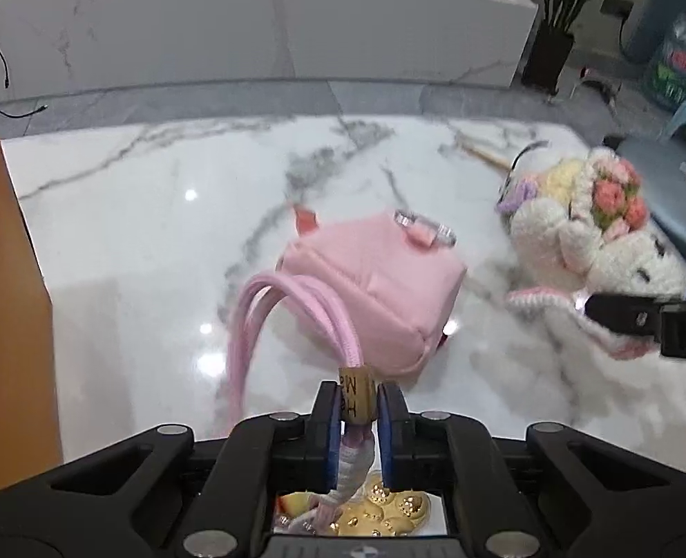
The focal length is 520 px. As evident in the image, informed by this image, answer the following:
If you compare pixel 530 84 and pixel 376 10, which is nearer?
pixel 376 10

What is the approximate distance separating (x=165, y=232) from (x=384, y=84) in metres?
1.179

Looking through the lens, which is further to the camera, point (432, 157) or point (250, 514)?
point (432, 157)

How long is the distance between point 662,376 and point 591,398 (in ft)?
0.249

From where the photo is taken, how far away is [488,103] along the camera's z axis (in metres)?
1.411

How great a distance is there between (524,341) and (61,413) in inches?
11.02

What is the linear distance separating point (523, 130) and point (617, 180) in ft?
0.984

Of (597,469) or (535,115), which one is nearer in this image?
(597,469)

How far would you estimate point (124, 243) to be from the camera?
32.3 cm

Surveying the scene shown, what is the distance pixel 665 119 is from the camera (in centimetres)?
167.9

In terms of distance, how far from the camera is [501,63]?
142.6 cm

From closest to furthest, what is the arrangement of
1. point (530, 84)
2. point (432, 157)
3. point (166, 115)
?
point (432, 157)
point (166, 115)
point (530, 84)

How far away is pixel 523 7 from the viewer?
1.291 m

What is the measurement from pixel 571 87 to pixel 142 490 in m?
1.908

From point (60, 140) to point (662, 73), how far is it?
2.114 metres

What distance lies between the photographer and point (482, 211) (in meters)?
0.403

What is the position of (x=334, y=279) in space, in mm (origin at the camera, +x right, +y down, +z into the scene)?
(-4, 0, 249)

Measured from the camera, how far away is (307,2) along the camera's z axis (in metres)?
1.150

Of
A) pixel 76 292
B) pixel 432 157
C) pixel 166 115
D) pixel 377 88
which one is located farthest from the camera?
pixel 377 88

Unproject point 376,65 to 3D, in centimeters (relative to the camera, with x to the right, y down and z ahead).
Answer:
(9.0, -58.8, 134.1)

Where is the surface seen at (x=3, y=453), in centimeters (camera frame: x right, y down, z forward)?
(-11.9, 6.0, 14.4)

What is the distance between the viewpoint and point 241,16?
1131 millimetres

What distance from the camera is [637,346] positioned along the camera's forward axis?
20.8cm
